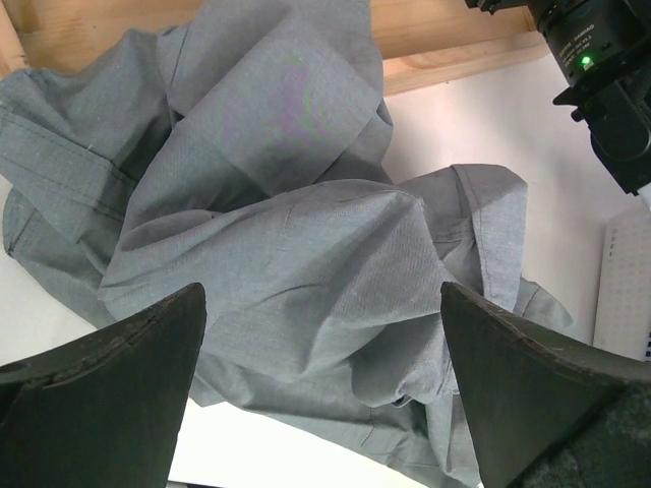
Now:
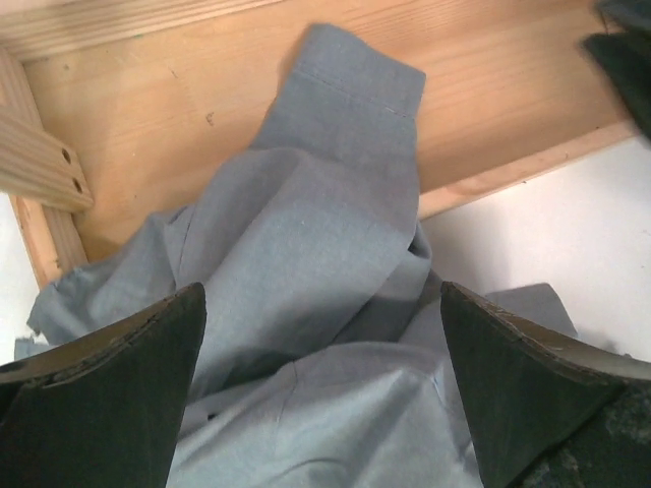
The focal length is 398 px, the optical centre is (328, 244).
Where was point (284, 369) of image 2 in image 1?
[279, 196]
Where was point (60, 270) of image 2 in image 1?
[28, 66]
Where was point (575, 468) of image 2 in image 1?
on the gripper
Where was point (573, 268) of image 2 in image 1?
hidden
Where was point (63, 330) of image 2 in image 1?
[40, 119]
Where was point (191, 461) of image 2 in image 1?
[193, 251]
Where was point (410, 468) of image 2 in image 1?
[398, 269]
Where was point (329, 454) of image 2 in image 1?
[310, 280]
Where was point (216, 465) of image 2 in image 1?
[214, 264]
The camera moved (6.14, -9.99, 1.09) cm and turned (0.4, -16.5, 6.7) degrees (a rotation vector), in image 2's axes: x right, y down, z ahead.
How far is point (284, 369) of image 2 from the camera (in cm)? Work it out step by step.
Match in image 1: (279, 196)
Lens distortion: small
With the camera's turn undone = (279, 196) rotated by (-0.4, 16.5, -6.7) degrees = (389, 198)
Parallax in y = 198 - 369 = -171 px
Pixels from centre = 198 - 244 = -46 px
Depth = (focal length · move down - pixels from centre · move ahead) / parallax = (398 · (-9.99) - (-46) · 1.09) / (-171) = (-3976.02 - (-50.14)) / (-171) = -3925.88 / (-171) = 23.0 cm
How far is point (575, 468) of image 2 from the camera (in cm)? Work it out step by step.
Match in image 1: it moves with the camera, so can't triangulate
Depth ≈ 7.2 cm
